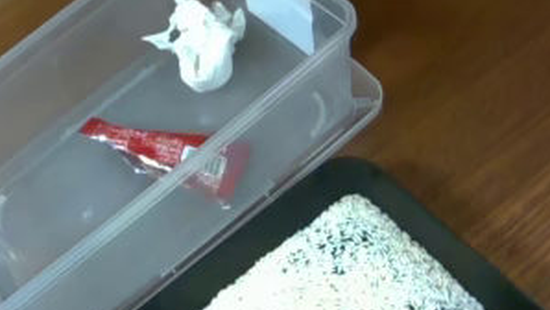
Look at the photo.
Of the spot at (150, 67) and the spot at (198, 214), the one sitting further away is the spot at (150, 67).
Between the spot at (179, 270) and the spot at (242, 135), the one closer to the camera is the spot at (242, 135).
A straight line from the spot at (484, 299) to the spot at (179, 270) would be 189 mm long.
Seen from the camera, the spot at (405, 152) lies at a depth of 435 mm.
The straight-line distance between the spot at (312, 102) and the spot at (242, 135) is 61 mm.
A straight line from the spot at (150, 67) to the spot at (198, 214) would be 170 mm long.
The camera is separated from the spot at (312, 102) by 395 mm.
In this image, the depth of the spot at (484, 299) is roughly 369 mm.
